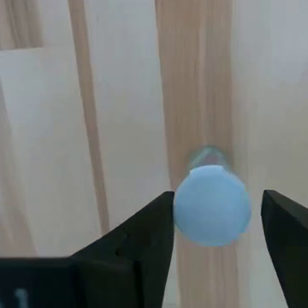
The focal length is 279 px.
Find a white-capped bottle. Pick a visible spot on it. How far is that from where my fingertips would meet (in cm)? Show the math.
Where the fingertips would meet: at (220, 203), depth ~ 10.9 cm
White-capped bottle: at (210, 204), depth ~ 8.7 cm
Ahead = object depth - fingertip depth = 8.7 - 10.9 = -2.2 cm
Right of the fingertips ~ -0.5 cm
Down from the fingertips ~ -0.4 cm
Straight-line distance = sqrt(ahead**2 + right**2 + down**2) = sqrt((-2.2)**2 + (-0.5)**2 + (-0.4)**2) = 2.3 cm
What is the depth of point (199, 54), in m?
0.137
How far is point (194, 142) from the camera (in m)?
0.148
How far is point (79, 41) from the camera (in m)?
0.140
